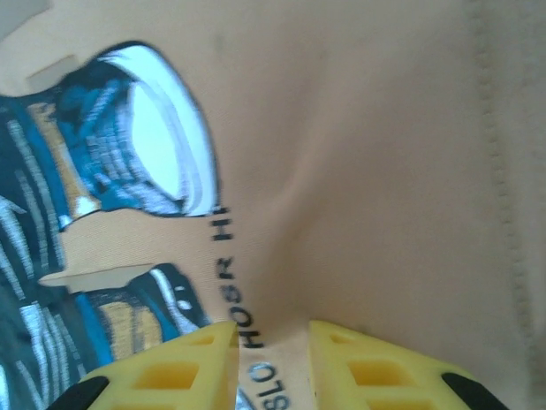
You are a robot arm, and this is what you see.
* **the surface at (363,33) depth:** 7.0 cm
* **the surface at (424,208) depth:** 7.4 cm
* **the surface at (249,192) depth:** 8.4 cm
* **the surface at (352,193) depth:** 7.8 cm
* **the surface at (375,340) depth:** 7.6 cm
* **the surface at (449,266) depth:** 7.5 cm
